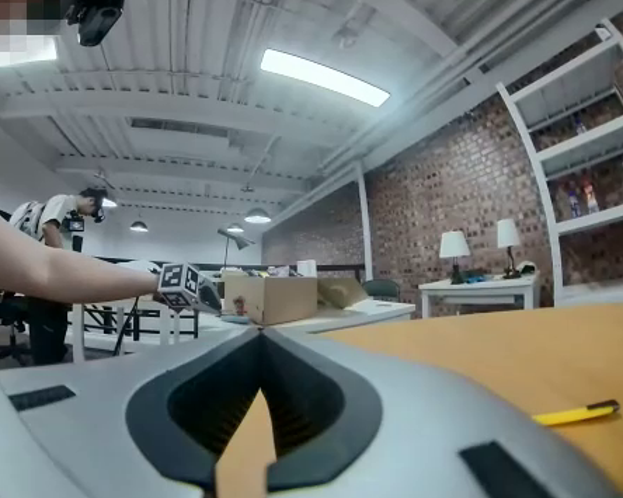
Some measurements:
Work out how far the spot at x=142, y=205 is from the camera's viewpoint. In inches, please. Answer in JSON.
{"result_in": 146.0}

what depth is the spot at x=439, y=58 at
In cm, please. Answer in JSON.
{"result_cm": 160.5}

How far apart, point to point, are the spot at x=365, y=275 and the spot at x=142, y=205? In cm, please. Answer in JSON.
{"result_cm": 473.1}

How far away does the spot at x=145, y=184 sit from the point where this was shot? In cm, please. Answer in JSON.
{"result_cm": 338.4}

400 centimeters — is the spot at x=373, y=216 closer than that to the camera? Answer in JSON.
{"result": true}

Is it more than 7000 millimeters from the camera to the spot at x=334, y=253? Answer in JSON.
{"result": false}

